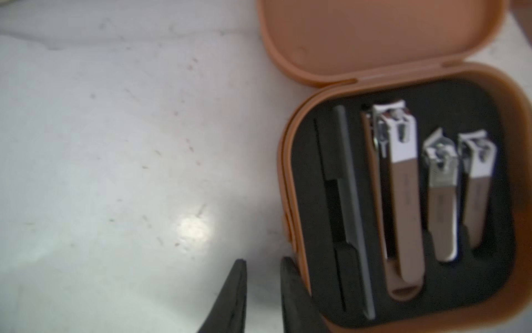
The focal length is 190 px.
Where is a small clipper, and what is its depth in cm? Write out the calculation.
Pixel: (477, 149)
Edge pixels: (476, 131), (482, 238)
Apparent size = sqrt((482 - 476)^2 + (238 - 131)^2) = 107 px
True size: about 4.5 cm
Depth = focal length * true size / apparent size = 190 * 4.5 / 107 = 8.0 cm
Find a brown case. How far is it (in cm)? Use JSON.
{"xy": [352, 47], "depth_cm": 8.9}
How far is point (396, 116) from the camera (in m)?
0.077
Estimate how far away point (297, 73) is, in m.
0.085
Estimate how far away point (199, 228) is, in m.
0.097
